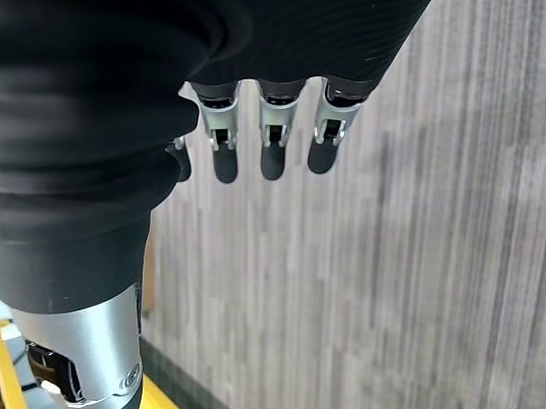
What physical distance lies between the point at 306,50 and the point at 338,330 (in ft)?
1.514

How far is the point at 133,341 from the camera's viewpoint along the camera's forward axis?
0.252ft

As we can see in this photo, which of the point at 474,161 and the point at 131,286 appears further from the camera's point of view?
the point at 474,161

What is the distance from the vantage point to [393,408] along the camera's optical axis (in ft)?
1.393

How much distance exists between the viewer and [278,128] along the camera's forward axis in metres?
0.165

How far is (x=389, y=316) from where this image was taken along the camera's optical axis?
41.9 centimetres

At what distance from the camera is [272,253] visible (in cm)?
56.0

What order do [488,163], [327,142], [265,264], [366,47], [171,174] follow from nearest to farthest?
[171,174] → [366,47] → [327,142] → [488,163] → [265,264]

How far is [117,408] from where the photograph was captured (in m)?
0.078

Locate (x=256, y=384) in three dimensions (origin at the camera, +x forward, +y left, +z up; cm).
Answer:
(61.8, 3.3, -36.1)

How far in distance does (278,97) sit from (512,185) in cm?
29.6

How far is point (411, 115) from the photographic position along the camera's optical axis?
388 mm

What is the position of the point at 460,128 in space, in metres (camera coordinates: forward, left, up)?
(0.354, -0.196, 0.078)

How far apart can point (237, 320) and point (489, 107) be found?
53.7cm

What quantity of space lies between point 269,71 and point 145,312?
3.349ft

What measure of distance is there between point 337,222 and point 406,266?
0.109 meters

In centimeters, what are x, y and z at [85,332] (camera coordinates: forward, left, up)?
(6.5, 4.0, -2.7)

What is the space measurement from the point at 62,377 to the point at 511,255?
0.388 meters

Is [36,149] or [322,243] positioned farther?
[322,243]

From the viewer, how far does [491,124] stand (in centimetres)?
33.6

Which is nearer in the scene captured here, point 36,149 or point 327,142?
point 36,149

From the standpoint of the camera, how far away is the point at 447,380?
378 mm

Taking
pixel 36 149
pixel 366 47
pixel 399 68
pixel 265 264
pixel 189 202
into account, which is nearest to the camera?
pixel 36 149
